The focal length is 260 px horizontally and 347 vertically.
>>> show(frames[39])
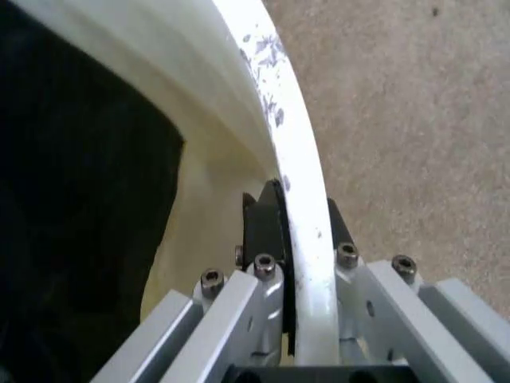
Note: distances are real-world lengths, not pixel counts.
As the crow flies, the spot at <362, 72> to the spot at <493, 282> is 25.4 centimeters.
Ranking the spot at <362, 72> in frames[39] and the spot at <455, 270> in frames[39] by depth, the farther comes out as the spot at <362, 72> in frames[39].
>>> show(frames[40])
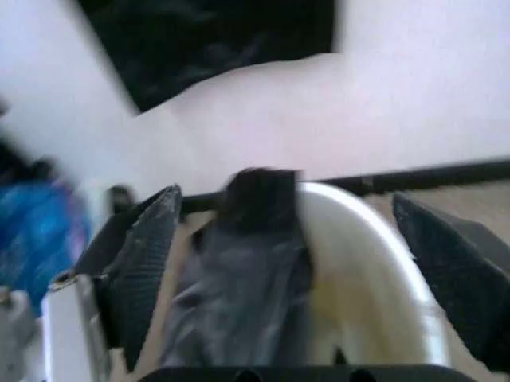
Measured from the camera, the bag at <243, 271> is 26.6 centimeters away.
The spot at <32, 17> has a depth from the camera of 40.3 centimeters.
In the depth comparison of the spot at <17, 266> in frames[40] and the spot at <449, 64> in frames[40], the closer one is the spot at <449, 64> in frames[40].
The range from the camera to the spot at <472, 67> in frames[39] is 32.4 centimeters.
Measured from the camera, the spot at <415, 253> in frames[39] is 33.0 centimeters away.
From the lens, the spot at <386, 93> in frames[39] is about 35.5 centimeters away.
